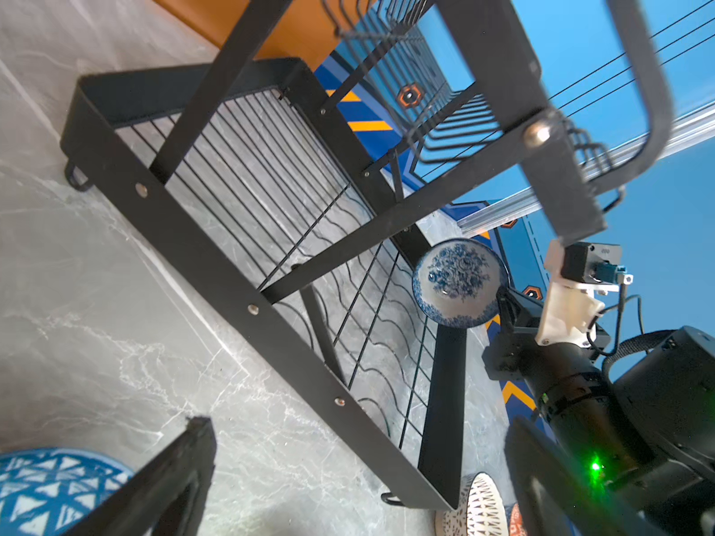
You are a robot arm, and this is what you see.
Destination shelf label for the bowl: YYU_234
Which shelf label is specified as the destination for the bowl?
YYU_234

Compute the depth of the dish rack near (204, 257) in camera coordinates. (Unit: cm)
20.0 cm

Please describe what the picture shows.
A black robotic arm holds a blue-and-white patterned bowl beside a black metal rack on a grey marbled surface, with other patterned dishware partly visible nearby.

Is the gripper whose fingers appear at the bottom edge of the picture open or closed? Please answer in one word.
Open

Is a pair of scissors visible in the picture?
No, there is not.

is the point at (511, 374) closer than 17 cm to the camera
no

